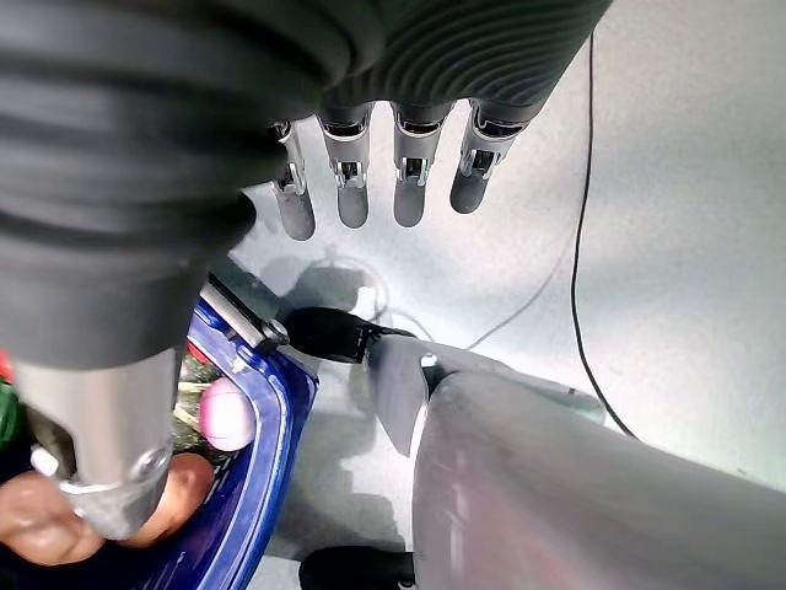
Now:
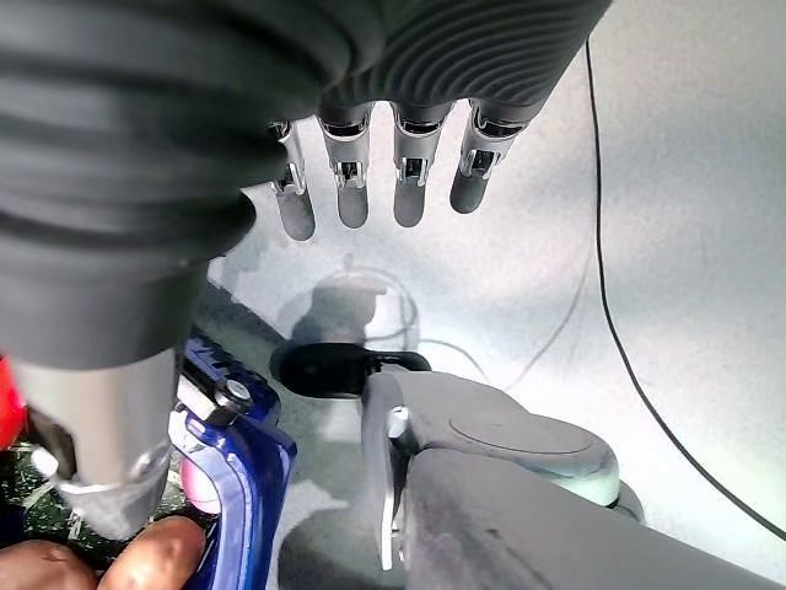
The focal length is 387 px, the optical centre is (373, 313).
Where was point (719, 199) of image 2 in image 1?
[698, 209]
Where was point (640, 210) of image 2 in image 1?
[625, 214]
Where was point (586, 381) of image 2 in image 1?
[562, 367]
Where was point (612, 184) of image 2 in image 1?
[602, 188]
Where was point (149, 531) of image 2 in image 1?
hidden
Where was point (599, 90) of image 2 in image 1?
[599, 98]
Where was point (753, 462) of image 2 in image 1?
[707, 451]
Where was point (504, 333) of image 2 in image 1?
[491, 318]
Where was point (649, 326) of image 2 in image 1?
[623, 321]
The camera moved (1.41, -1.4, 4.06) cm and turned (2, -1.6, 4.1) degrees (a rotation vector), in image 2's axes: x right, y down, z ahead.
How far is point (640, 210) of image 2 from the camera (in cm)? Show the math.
Match in image 1: (625, 214)
Lens distortion: small
With the camera's turn undone = (625, 214) rotated by (-2, 1.6, -4.1) degrees = (631, 208)
Parallax in x = 631 - 640 = -9 px, too small to triangulate
Depth ≈ 54.7 cm
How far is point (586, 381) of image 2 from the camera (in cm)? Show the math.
Match in image 1: (562, 367)
Lens distortion: small
With the camera's turn undone = (562, 367) rotated by (-2, 1.6, -4.1) degrees = (580, 367)
Parallax in y = 367 - 381 = -14 px
Pixels from centre = 367 - 313 = 54 px
Depth = (focal length × move down - pixels from centre × move ahead) / parallax = (387 × (-1.4) - 54 × 4.06) / (-14) = (-541.8 - 219.24) / (-14) = -761.04 / (-14) = 54.4 cm
